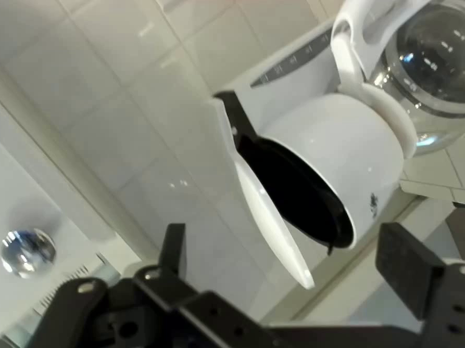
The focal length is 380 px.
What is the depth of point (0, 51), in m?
0.497
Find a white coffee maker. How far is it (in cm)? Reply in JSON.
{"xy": [339, 150], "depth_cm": 32.8}
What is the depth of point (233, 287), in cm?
67.1
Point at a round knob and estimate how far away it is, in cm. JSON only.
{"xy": [28, 252], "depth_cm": 23.8}
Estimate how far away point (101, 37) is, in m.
0.535
